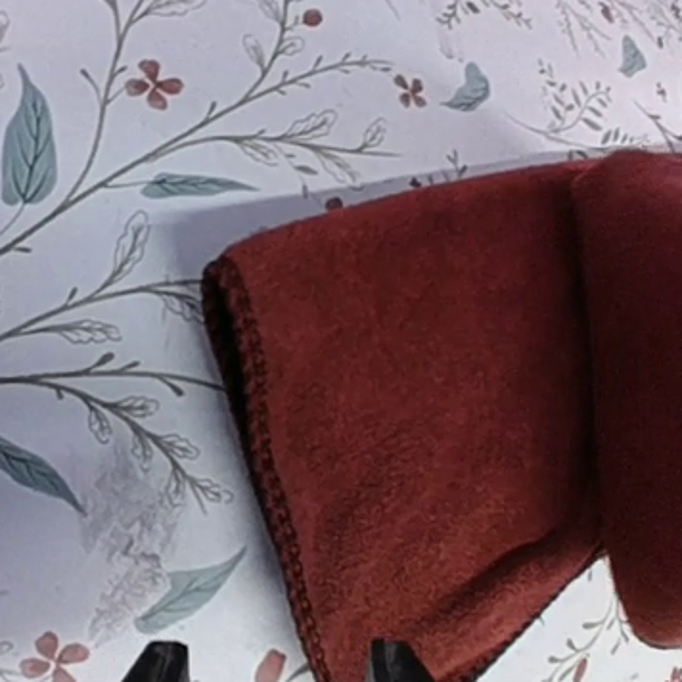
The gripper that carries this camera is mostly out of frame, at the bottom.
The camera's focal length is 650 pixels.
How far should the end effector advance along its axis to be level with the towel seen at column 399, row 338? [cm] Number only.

9.2

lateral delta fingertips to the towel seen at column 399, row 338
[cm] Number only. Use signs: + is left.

-3.2

